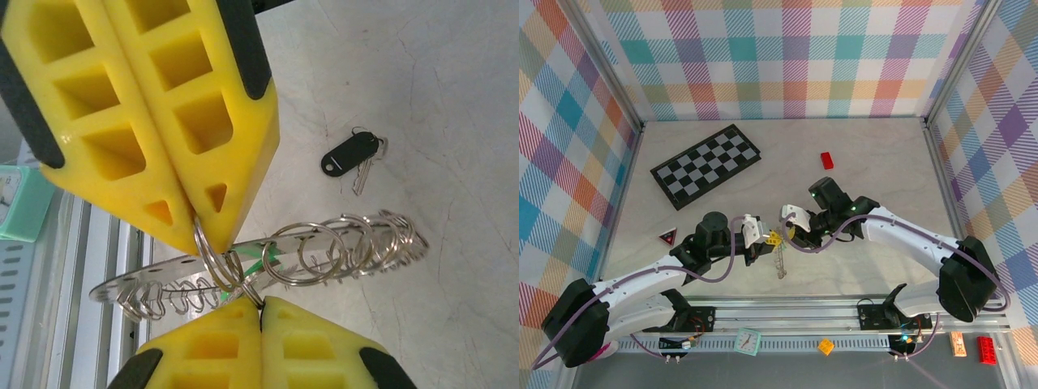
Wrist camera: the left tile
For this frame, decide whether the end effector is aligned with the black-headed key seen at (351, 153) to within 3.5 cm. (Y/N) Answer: N
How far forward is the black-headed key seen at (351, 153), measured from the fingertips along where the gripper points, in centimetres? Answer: approx. 17.1 cm
